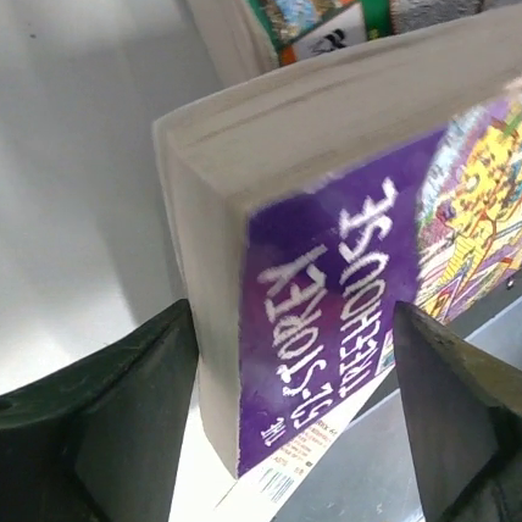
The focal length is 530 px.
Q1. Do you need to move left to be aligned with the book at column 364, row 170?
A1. nope

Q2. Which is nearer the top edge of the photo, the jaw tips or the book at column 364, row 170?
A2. the book at column 364, row 170

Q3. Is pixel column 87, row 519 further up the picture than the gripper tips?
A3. nope

